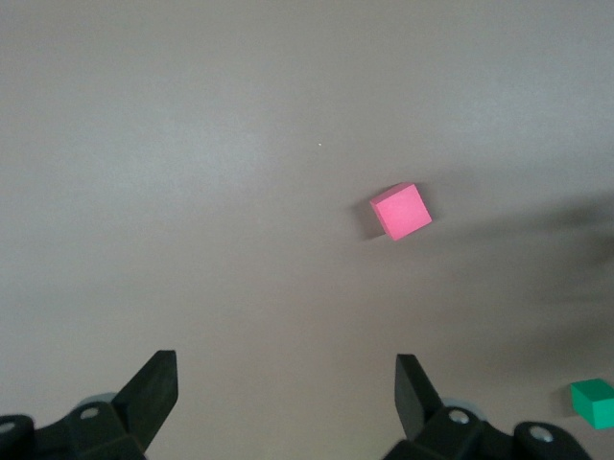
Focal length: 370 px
The distance from the camera to point x=170, y=275 comes out to 60 cm.
Point x=436, y=360 lies at a distance from point x=95, y=14 of about 75 cm.
Seen from the camera, point x=383, y=110 lies at a depth of 55 cm.
The range from the camera to point x=329, y=383 is 63 cm.
Point x=95, y=14 lies at roughly 53 cm from the camera.
The segment joining point x=170, y=275 and point x=443, y=221 has a length of 44 cm.
The camera sees point x=436, y=360 at a depth of 62 cm.
